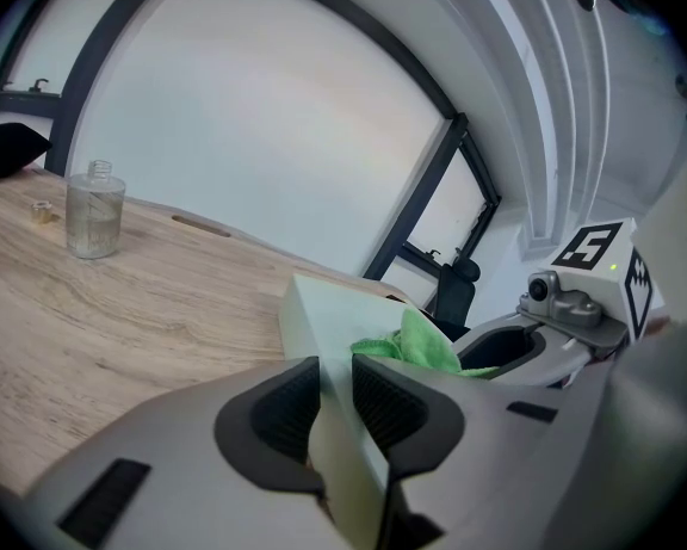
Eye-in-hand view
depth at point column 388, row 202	35.7 in
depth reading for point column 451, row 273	42.6 in
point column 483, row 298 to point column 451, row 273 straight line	19.4 in
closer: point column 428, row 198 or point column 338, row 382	point column 338, row 382
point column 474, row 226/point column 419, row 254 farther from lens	point column 474, row 226
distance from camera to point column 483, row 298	49.1 in
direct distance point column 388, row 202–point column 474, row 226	37.5 in
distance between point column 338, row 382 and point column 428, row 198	41.4 in
